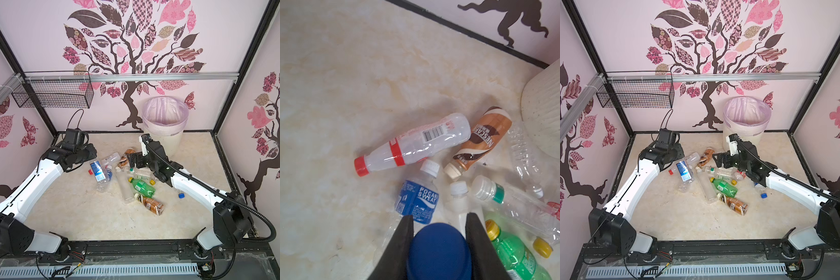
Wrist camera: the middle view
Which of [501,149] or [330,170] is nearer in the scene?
[330,170]

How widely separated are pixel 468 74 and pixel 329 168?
1.116ft

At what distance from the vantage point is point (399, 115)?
34.3 cm

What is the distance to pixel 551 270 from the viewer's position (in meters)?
0.360

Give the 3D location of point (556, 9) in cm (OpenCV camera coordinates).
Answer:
(31.8, -28.5, 34.9)

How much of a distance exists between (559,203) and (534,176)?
68 mm

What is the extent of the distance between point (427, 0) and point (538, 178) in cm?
48.4

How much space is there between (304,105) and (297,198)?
14.2 centimetres

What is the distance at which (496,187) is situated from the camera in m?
0.312

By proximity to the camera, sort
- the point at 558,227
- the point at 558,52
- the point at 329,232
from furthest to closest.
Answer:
the point at 558,52 → the point at 558,227 → the point at 329,232

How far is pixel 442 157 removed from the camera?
0.349 meters

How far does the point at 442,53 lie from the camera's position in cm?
38.6

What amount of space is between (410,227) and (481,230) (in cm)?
3.5

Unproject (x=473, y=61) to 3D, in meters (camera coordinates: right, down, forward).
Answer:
(0.133, -0.182, 0.401)

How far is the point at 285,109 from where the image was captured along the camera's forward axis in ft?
1.006

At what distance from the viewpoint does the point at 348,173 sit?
0.311m

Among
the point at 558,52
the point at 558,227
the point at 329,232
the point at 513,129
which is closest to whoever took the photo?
the point at 329,232

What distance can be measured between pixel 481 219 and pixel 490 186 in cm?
5.7

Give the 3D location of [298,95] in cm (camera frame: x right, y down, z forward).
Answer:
(-20.8, -7.3, 31.3)

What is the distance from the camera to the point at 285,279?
276mm

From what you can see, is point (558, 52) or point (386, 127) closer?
point (386, 127)

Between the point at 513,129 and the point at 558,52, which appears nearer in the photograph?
the point at 513,129

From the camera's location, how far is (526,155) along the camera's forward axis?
15.16 inches
